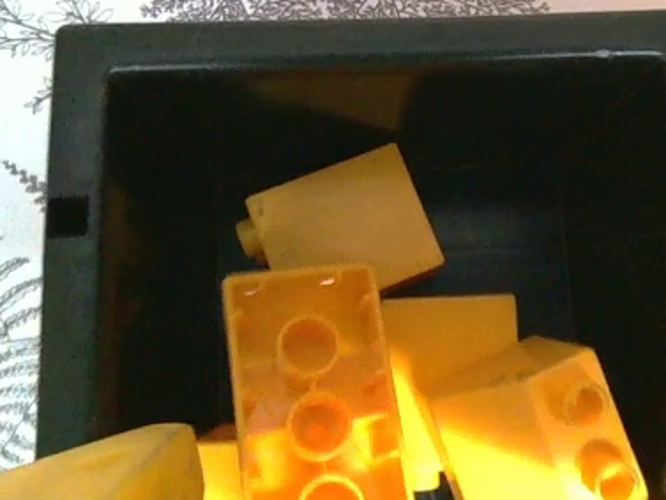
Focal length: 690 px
camera-nearest of pixel (322, 13) and pixel (241, 324) - pixel (241, 324)
depth reading for pixel (149, 419) - 0.14 m
the black bin near (371, 39) camera range - 0.12 m
